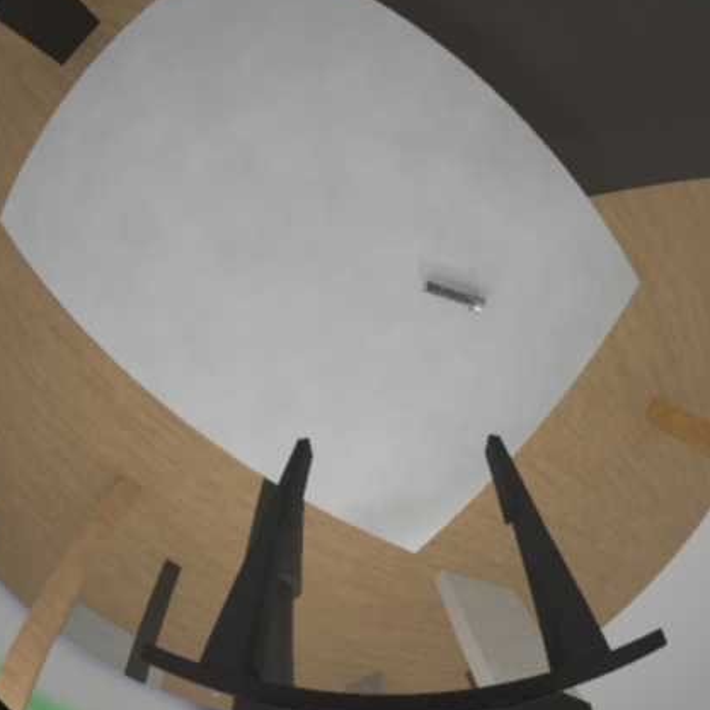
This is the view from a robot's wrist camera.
- depth order the bolt at (455,297) vs the surface at (33,423) - farther: the surface at (33,423)
- the surface at (53,366) depth from viewpoint: 1.00 m
- closer: the surface at (315,16) or the surface at (496,652): the surface at (315,16)
- viewer distance to the surface at (65,184): 0.25 m
- the surface at (191,101) depth value: 0.25 m
- depth of the surface at (435,123): 0.27 m
- real distance the surface at (435,123) to the bolt at (455,297): 0.19 m
